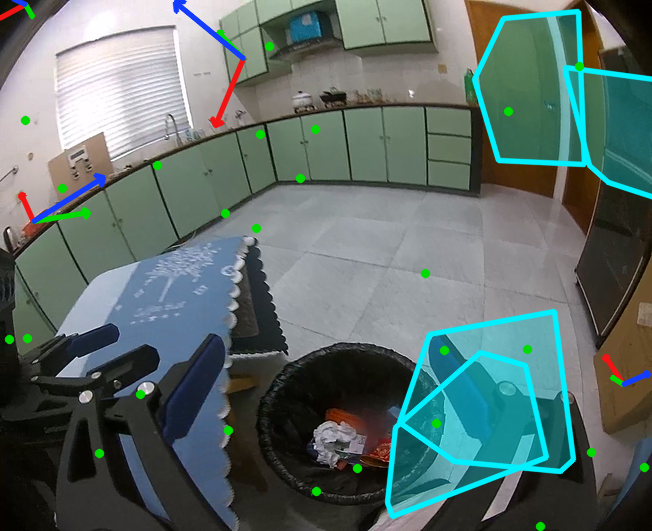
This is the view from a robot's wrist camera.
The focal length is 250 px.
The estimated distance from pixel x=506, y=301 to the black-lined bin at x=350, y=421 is 82.1 centimetres.
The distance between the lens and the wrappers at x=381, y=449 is 46.1 centimetres.
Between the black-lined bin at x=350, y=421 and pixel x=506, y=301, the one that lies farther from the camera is pixel x=506, y=301.
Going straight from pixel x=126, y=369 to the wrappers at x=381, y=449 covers 57.3 centimetres.
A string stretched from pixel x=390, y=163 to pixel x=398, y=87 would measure 86.4 centimetres.
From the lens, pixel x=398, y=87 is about 189.6 centimetres away.
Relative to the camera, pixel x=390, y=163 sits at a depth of 195.9 centimetres.
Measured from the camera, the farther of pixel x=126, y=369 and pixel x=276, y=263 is pixel x=276, y=263.
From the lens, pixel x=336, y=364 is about 51.4 centimetres away.
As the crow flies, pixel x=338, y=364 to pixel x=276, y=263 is 94.6 centimetres.
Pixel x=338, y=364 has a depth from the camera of 51.4 centimetres.
